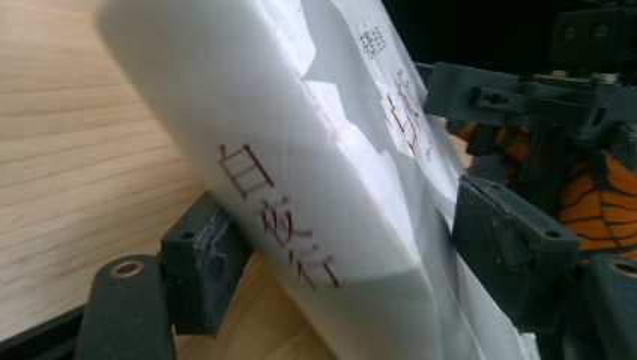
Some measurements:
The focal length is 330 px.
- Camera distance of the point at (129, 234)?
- 0.121 m
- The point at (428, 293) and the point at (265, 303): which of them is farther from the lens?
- the point at (265, 303)
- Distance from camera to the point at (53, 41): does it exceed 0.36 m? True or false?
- false
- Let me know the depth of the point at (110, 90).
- 0.151 m
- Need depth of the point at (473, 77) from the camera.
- 0.135 m
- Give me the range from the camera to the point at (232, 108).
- 0.063 m
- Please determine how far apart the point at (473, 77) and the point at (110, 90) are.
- 0.163 m
